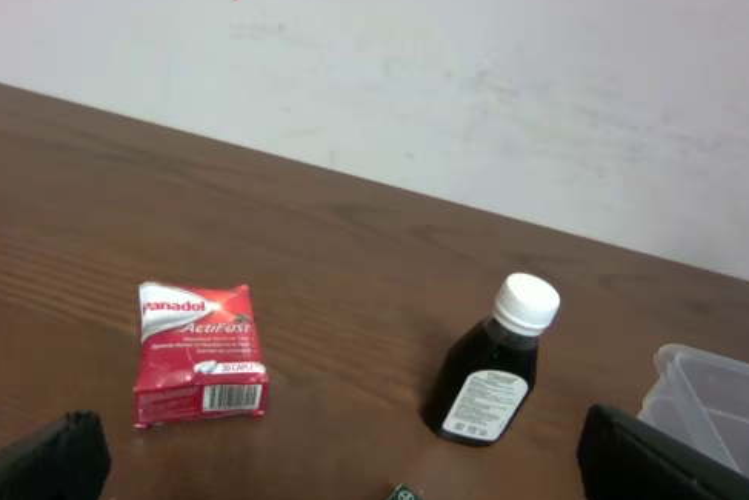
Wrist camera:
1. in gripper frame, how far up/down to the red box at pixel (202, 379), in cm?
10.3 down
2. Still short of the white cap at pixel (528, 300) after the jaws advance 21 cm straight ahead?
nope
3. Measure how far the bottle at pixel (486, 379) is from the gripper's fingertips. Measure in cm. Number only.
20.4
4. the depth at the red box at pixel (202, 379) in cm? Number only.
26.5
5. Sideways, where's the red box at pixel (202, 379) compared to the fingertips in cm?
6.8 left
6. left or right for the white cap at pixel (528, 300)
right
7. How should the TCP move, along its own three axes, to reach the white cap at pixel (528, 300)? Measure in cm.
10.1 right, then 6.0 down, then 14.9 forward
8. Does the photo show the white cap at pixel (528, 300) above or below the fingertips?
above
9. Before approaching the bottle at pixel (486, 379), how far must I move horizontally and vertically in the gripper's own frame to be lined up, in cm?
8.6 right, then 11.1 down
